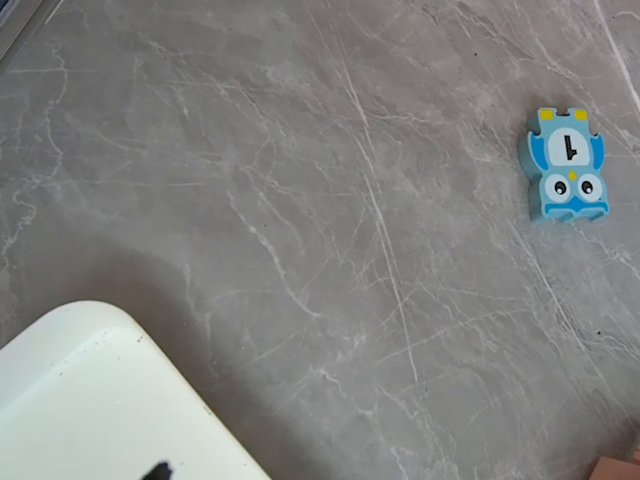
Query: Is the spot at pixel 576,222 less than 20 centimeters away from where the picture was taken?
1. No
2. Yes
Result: 1
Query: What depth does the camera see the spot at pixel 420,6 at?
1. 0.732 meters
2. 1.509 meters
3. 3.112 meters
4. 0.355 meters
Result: 4
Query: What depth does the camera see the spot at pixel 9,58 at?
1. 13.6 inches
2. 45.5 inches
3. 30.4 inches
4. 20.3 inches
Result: 1
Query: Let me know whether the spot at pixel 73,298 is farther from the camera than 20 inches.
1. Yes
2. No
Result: 2
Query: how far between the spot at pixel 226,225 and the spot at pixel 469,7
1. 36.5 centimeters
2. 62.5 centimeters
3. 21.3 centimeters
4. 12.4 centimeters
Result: 3
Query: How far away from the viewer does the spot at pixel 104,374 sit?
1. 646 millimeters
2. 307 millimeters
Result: 2
